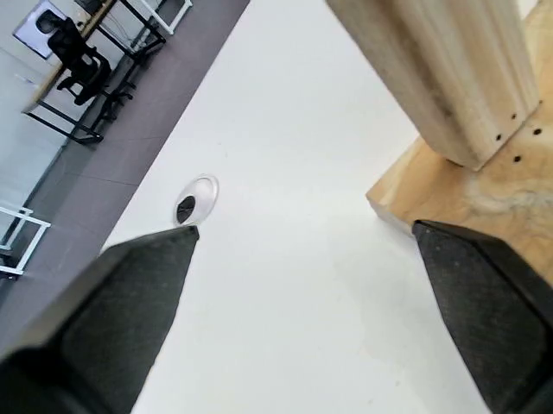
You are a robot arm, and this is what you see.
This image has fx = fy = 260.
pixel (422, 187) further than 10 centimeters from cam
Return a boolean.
True

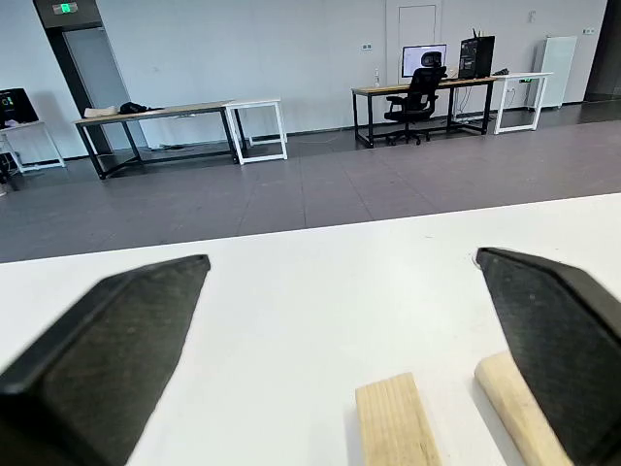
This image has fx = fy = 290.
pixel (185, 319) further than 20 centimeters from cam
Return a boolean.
False

